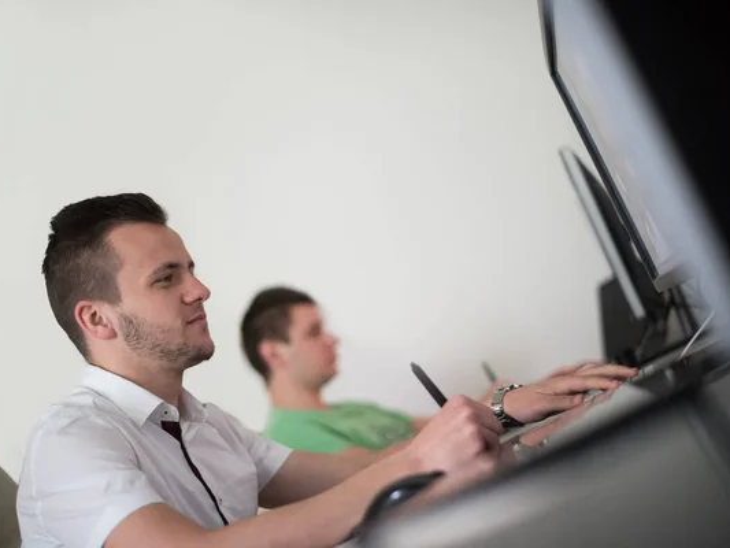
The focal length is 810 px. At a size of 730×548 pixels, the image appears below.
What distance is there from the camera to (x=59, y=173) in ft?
6.35

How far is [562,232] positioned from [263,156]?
98 centimetres

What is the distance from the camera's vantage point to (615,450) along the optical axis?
0.40m

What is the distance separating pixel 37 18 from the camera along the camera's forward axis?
2.01 meters

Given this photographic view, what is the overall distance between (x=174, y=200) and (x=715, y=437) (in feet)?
6.16

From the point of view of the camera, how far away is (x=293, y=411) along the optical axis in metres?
2.00

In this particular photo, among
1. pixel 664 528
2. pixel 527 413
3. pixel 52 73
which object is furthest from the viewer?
pixel 52 73

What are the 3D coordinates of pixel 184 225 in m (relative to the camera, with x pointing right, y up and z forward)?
(-0.48, 0.13, 2.13)

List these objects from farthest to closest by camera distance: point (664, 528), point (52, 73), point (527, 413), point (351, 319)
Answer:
point (351, 319) → point (52, 73) → point (527, 413) → point (664, 528)

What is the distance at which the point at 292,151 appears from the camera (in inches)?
93.4

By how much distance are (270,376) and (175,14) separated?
105cm

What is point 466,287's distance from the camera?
250cm

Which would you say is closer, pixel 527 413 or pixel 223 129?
pixel 527 413

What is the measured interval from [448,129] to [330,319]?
721 millimetres

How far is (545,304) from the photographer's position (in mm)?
2588

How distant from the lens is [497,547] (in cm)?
42

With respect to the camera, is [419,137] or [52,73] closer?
[52,73]

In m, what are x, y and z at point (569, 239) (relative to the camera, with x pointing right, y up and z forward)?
(0.65, 0.11, 2.60)

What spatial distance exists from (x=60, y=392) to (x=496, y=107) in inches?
62.0

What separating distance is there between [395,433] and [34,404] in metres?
0.85

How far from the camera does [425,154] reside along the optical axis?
2.53 m

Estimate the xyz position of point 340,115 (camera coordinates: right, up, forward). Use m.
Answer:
(-0.07, 0.48, 2.46)

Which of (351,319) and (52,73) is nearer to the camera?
(52,73)
